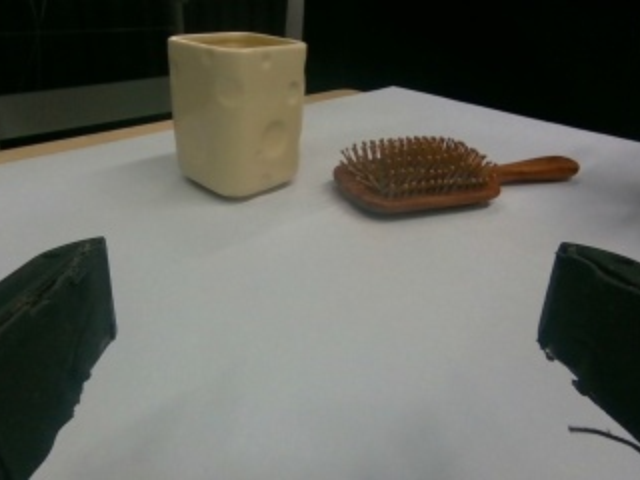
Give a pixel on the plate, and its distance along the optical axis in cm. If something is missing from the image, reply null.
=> null
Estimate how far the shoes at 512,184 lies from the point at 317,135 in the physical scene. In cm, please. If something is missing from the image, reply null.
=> null
